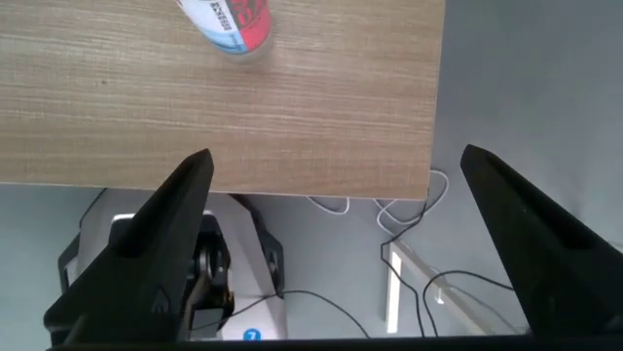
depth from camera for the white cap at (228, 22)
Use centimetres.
18.7cm

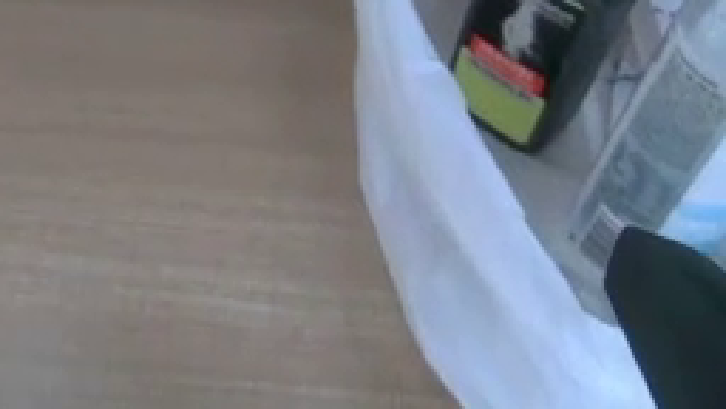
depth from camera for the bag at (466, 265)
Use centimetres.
36.8cm

